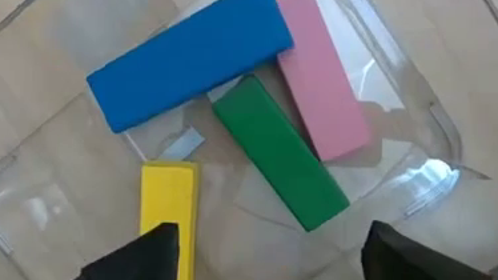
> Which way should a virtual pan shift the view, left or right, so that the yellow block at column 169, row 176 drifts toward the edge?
right
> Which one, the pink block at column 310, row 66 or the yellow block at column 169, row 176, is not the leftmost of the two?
the pink block
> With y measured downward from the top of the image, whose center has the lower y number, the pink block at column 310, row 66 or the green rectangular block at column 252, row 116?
the pink block
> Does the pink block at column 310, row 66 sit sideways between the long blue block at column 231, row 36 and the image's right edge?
yes
